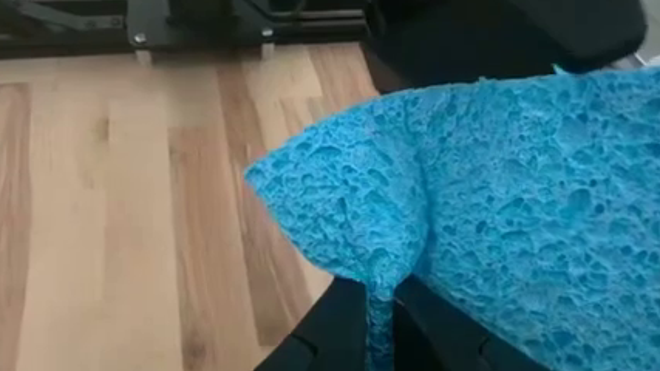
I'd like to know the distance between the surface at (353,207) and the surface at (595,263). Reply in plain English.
0.052 m

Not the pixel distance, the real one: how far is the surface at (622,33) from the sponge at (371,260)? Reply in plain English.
0.065 m

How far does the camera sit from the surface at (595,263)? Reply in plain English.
The camera is 0.104 m from the surface at (595,263).

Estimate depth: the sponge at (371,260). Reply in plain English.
Its depth is about 0.098 m.

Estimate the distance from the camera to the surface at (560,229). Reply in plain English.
The surface at (560,229) sits about 0.104 m away.

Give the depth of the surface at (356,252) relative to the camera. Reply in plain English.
Depth: 0.099 m.

